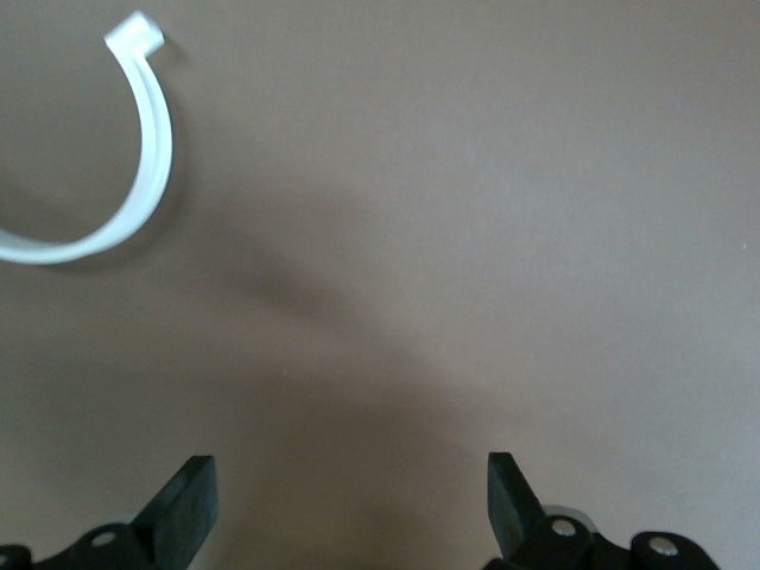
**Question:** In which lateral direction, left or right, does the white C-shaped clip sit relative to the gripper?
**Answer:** left

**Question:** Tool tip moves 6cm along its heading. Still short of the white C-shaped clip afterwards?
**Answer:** Yes.

